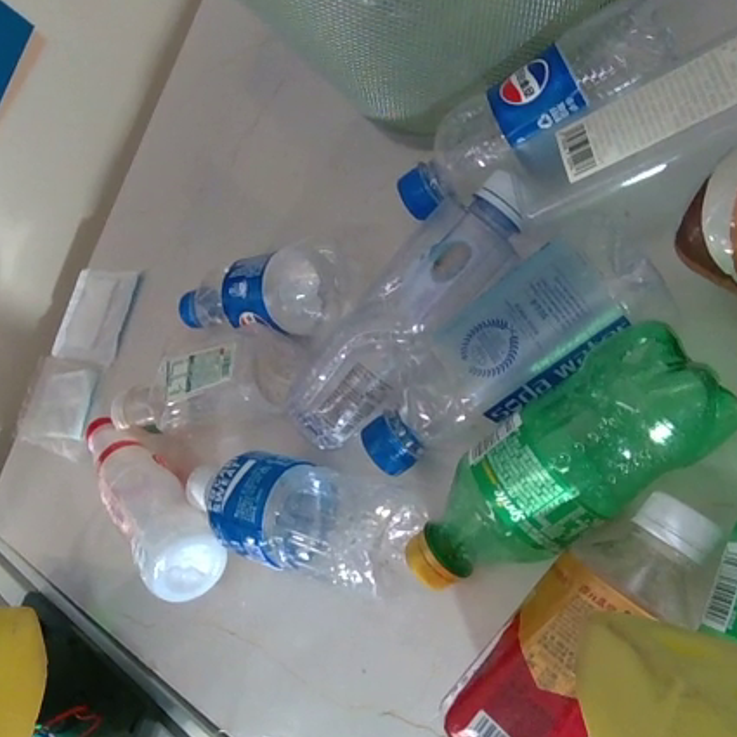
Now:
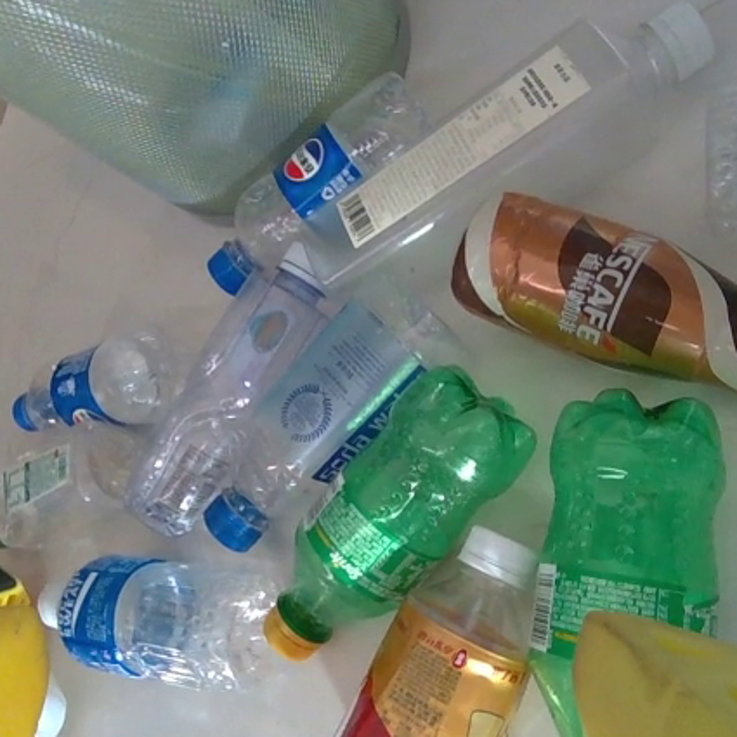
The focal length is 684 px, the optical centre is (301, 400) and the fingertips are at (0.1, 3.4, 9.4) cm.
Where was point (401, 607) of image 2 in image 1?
[560, 558]
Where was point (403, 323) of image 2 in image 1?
[612, 269]
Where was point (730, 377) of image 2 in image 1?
out of view
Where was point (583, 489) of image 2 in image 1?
out of view
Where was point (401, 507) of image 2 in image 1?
[579, 458]
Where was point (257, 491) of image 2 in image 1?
[421, 418]
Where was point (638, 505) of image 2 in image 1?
out of view
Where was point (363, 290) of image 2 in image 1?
[571, 229]
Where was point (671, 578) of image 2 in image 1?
out of view
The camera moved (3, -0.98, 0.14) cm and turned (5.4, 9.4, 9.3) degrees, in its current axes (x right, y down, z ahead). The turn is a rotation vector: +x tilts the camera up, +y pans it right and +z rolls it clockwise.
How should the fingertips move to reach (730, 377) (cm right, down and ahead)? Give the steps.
In image 1: out of view, so can't triangulate
Estimated depth ≈ 25.5 cm
Right of the camera ≈ 16.2 cm
Down from the camera ≈ -0.9 cm
From the fingertips = (right, down, depth) - fingertips = (16.2, -0.9, 25.5) - (0.1, 3.4, 9.4) = (16.1, -4.3, 16.1) cm
If I closed now, would that point be between the fingertips? no
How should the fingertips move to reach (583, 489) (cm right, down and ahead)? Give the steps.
In image 1: out of view, so can't triangulate
Estimated depth ≈ 25.6 cm
Right of the camera = (x - centre x) * depth / focal length = (583 - 301) * 25.6 / 684 = 10.6 cm
Down from the camera = (y - centre y) * depth / focal length = (489 - 400) * 25.6 / 684 = 3.3 cm
From the fingertips = (right, down, depth) - fingertips = (10.6, 3.3, 25.6) - (0.1, 3.4, 9.4) = (10.5, -0.1, 16.2) cm
If I closed now, would that point be between the fingertips? no
